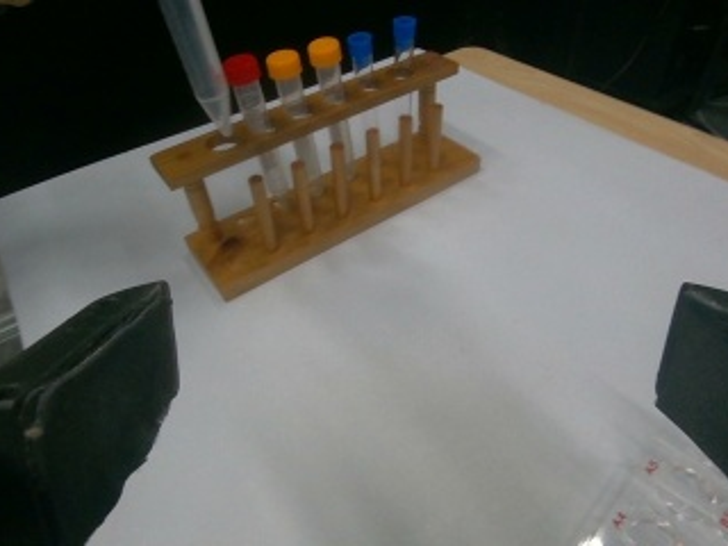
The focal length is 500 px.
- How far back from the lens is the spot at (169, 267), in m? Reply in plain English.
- 0.36 meters or so.
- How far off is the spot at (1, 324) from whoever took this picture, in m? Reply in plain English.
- I'd say 1.20 meters.
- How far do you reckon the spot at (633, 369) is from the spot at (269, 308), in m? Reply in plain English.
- Roughly 0.22 meters in a straight line.
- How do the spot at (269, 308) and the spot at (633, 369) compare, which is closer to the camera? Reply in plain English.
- The closer one is the spot at (633, 369).
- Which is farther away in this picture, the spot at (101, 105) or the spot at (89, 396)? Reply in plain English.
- The spot at (101, 105) is the farther one.
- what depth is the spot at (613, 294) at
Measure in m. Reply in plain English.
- I'd say 0.32 meters.
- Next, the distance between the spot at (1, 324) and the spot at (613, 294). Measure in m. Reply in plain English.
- Best guess: 1.37 meters.
